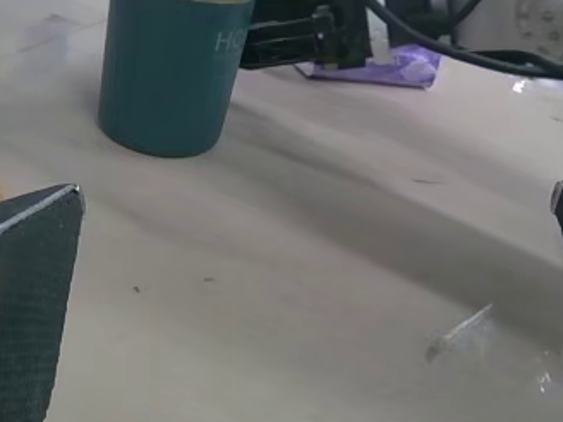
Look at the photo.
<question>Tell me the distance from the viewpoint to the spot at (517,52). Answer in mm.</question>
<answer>364 mm.</answer>
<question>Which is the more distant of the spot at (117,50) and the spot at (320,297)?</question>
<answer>The spot at (117,50).</answer>
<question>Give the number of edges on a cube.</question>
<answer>12</answer>
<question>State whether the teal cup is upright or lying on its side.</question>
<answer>Upright</answer>
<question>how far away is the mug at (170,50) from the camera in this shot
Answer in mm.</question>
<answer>341 mm.</answer>
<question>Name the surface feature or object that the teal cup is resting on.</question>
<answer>A pale, flat surface</answer>
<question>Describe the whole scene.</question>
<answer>A pale, slightly marked surface holds a teal cup with light lettering near the top left. Behind it are some dark objects, a purple packet and a black cable, and a small piece of clear, shiny material lies at the lower right. Dark gripper fingers show at the left and right edges.</answer>
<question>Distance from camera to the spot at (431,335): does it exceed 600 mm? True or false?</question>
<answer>False.</answer>
